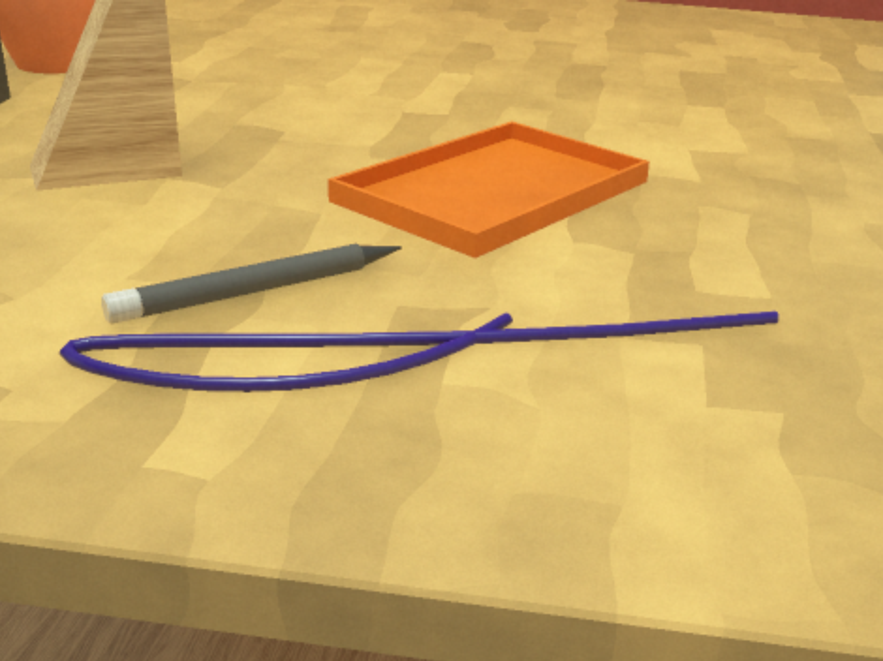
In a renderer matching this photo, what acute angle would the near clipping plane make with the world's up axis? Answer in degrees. 28 degrees.
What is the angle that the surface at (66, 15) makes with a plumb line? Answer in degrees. 11 degrees.
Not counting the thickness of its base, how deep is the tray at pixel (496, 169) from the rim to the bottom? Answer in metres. 0.01 metres.
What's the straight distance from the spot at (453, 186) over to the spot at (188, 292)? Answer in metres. 0.21 metres.
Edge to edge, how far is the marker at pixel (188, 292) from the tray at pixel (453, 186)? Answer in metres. 0.03 metres.
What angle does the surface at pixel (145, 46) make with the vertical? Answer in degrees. 0 degrees.
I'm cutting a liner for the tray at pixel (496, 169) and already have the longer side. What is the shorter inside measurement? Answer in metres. 0.11 metres.
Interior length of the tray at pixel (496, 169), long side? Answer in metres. 0.16 metres.
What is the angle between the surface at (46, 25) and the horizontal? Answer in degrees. 77 degrees.
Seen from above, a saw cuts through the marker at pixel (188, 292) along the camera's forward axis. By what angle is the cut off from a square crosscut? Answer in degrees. 31 degrees.
